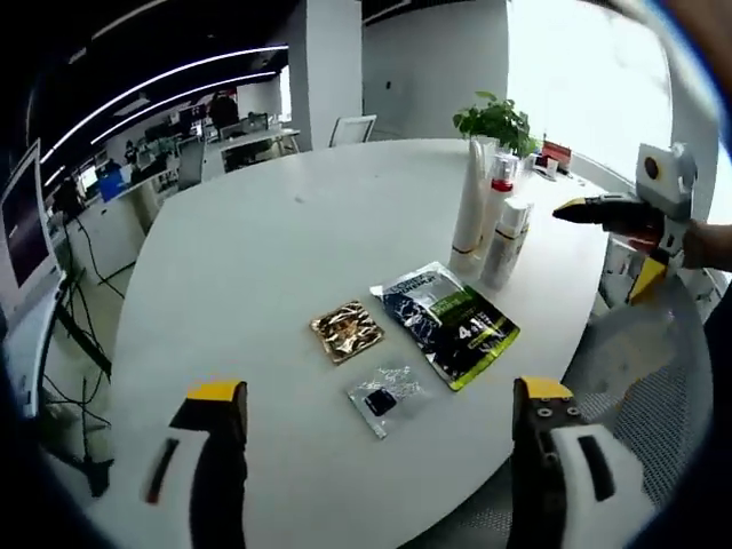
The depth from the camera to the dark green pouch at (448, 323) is 25.7 cm.
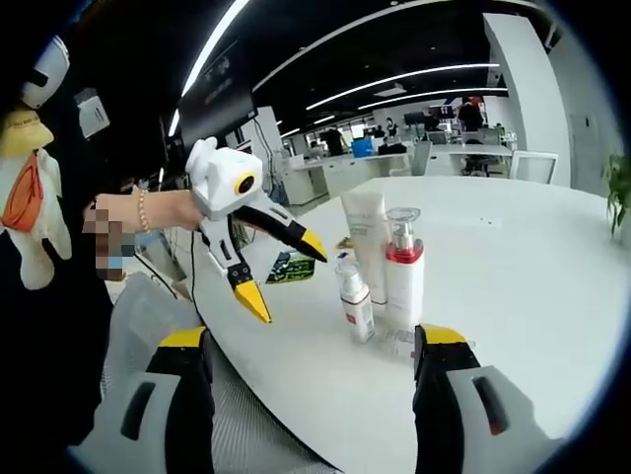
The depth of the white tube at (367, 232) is 24.3 cm.
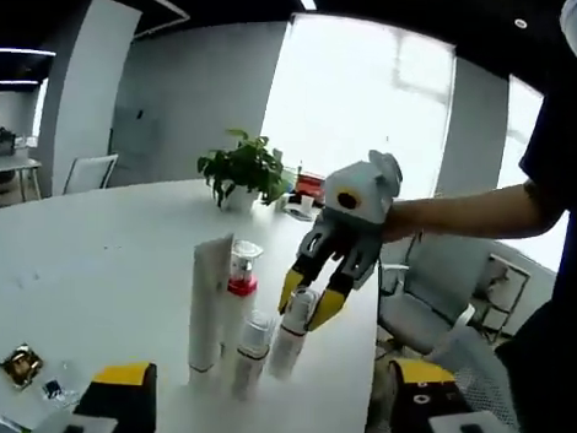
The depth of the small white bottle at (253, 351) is 22.4 cm.
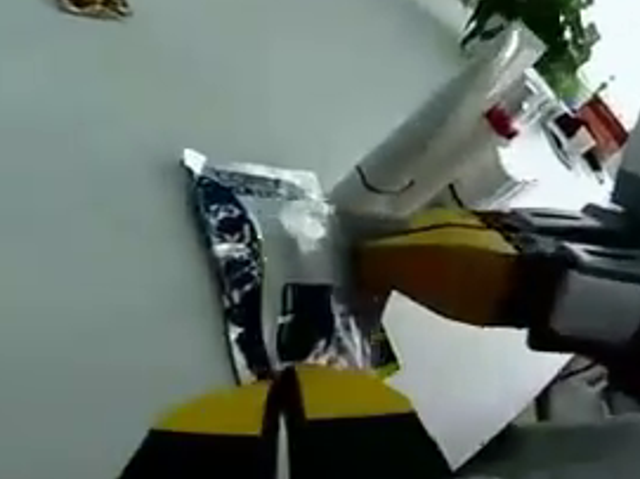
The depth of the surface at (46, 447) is 15.9 cm.
